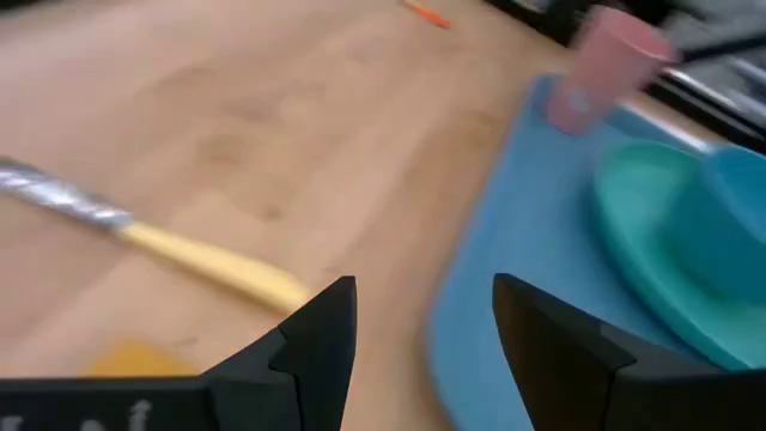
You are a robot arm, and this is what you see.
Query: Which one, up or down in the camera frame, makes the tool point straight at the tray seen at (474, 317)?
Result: Down
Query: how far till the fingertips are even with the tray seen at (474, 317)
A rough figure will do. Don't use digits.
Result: Twelve centimetres
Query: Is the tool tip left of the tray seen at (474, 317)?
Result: Yes
